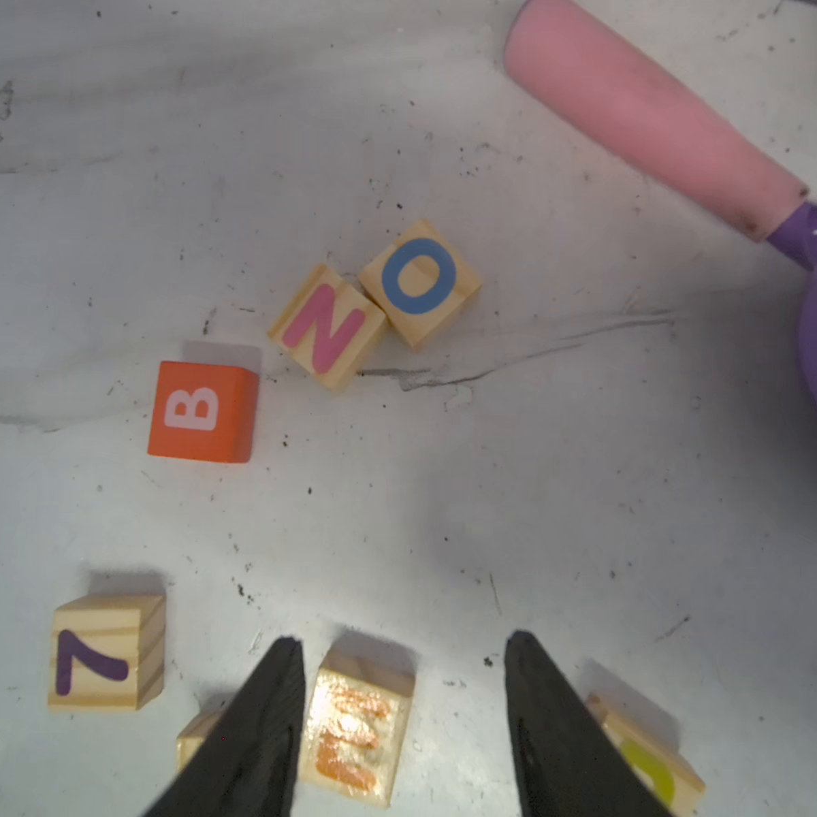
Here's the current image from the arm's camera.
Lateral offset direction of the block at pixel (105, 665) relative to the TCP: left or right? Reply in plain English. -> Measured against the claw, the block at pixel (105, 665) lies left.
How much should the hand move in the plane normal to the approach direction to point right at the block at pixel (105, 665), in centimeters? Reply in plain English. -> The in-plane displacement from the gripper axis to the block at pixel (105, 665) amounts to 9.3 cm to the left and 4.5 cm down.
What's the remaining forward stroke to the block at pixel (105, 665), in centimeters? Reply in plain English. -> The approach depth from the fingertips to the block at pixel (105, 665) is about 3.0 cm.
